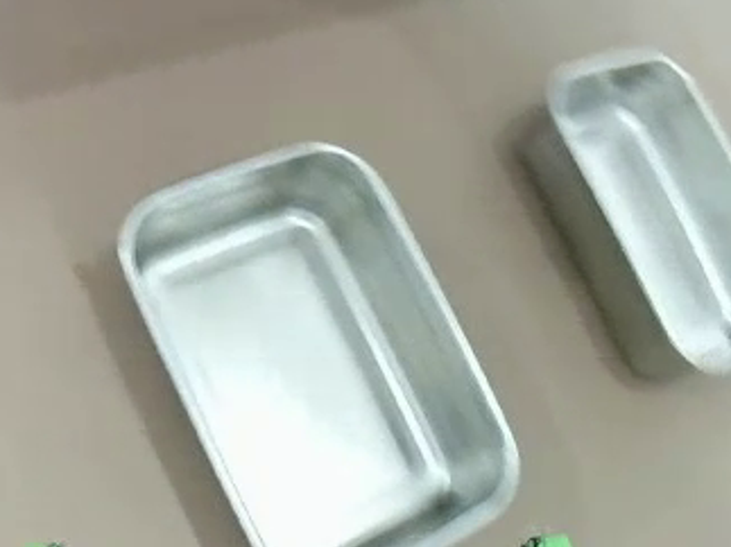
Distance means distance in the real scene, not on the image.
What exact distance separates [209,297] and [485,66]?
17.3cm

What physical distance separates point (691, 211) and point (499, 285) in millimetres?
124

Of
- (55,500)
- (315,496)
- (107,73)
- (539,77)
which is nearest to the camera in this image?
(55,500)

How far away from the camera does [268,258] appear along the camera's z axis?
0.324m

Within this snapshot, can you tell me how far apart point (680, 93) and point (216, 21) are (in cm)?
24.4

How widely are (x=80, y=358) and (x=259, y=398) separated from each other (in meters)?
0.070

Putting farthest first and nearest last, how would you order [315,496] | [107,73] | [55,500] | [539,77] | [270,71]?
[539,77] > [270,71] > [107,73] > [315,496] > [55,500]

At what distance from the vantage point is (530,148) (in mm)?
375

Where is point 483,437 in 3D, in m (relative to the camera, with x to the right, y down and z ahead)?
(0.049, 0.066, 0.327)

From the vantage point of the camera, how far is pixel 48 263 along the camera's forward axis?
0.298 meters

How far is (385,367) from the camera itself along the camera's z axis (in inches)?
12.86

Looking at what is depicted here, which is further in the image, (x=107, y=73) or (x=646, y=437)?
(x=646, y=437)

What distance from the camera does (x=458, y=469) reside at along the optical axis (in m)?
0.325

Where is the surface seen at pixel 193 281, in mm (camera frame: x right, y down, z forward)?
(-66, 3, 313)

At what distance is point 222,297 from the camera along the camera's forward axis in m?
0.315

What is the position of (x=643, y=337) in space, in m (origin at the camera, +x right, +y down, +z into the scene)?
(0.130, 0.028, 0.366)

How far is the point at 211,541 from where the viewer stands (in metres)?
0.290

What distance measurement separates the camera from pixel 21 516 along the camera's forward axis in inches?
10.68

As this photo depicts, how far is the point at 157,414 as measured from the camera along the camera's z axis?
296 mm

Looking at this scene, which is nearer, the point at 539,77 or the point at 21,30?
the point at 21,30

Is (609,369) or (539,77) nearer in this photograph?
(609,369)

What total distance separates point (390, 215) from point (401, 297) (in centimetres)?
3.4

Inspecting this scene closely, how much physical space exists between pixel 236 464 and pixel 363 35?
0.198 metres
